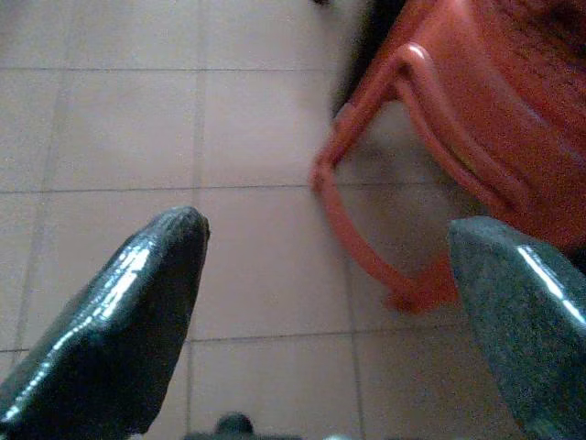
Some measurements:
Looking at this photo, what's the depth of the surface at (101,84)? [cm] 84.7cm, roughly.
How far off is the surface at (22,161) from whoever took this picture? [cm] 76.1cm.
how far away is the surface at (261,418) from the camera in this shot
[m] The surface at (261,418) sits about 0.632m away.
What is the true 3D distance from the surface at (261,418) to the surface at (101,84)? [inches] 30.6in or so.
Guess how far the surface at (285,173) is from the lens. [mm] Close to 821mm.
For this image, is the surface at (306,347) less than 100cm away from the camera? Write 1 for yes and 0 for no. 1
